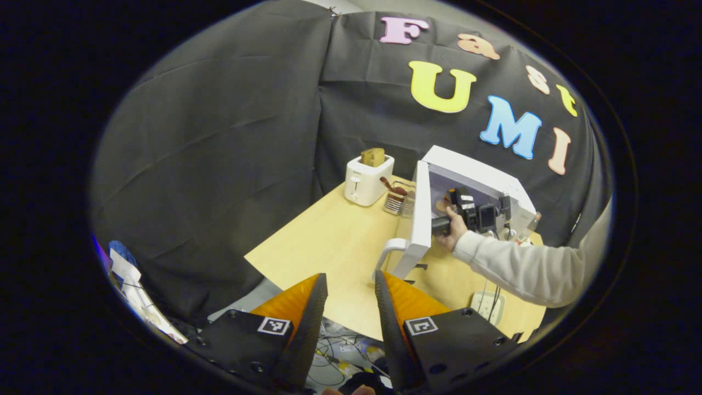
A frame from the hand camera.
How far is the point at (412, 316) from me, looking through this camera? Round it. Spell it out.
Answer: Seven centimetres
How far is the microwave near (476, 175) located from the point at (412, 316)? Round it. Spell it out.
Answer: Sixty centimetres
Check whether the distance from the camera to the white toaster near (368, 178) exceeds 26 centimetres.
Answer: Yes
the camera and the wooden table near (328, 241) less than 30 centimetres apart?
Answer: No
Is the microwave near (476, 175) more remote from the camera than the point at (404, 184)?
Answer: No
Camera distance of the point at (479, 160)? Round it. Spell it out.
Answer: Seventy-eight centimetres
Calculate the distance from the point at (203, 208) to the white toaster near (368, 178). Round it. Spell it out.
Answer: Seventy-one centimetres
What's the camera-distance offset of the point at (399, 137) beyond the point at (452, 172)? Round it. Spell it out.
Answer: Forty centimetres
